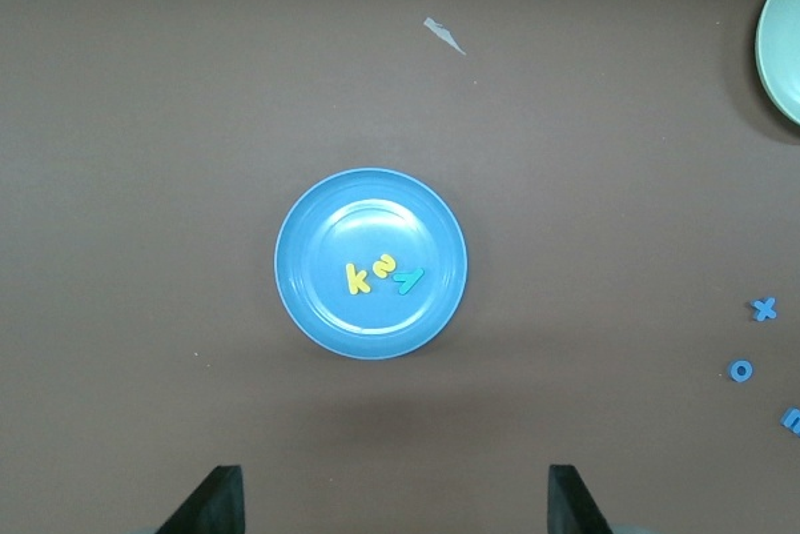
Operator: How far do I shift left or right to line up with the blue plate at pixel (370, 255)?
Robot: Close to 53mm to the left.
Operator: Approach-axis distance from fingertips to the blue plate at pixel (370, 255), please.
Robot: Something like 389mm.
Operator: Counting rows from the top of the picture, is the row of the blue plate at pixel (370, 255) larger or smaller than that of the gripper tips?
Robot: The row number is smaller for the blue plate at pixel (370, 255).
